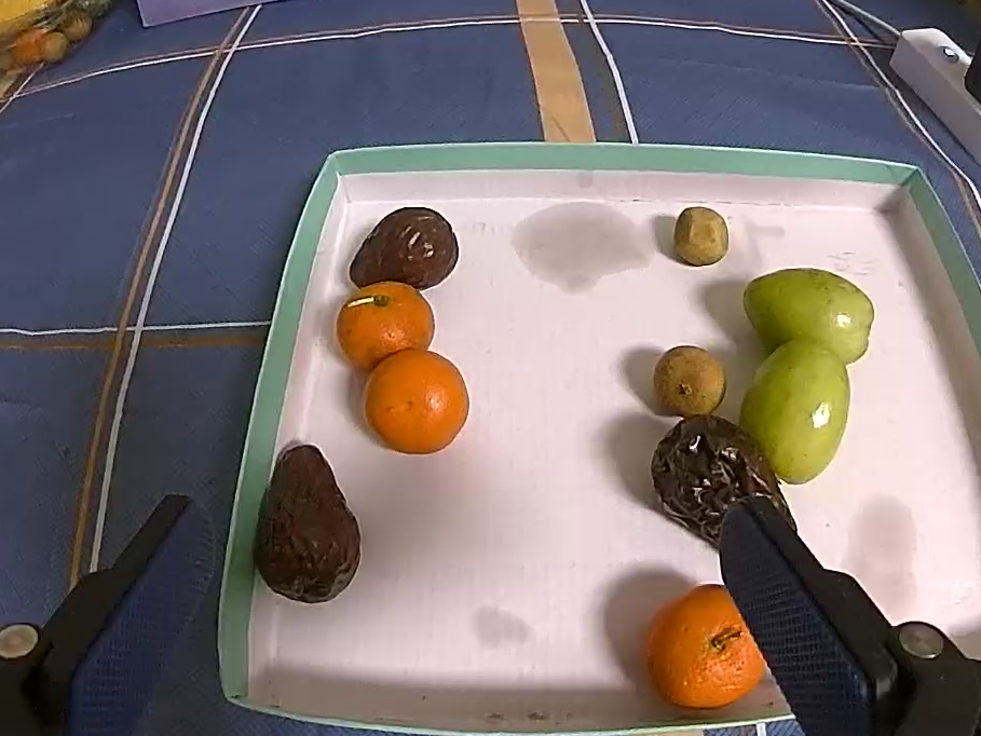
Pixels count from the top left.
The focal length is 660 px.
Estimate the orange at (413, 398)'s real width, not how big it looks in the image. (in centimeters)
Just about 3.4 cm.

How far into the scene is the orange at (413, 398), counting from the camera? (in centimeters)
Estimated at 21.4 cm.

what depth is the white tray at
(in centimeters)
20.8 cm.

